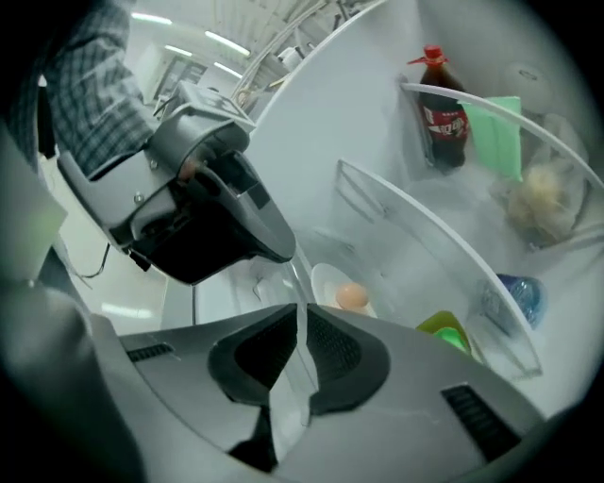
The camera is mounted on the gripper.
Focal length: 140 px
Camera distance of the spot at pixel <243, 286>? (in millimetres) Number only.
Answer: 291
Depth estimate for the spot at pixel <326, 192>, please. (in millimetres) Number only.
Answer: 281
What's the depth to the spot at pixel <417, 153>? (in millimetres) Number only.
Answer: 289
How far does the camera sit from the spot at pixel <333, 140>? (in millimetres) Number only.
Answer: 208
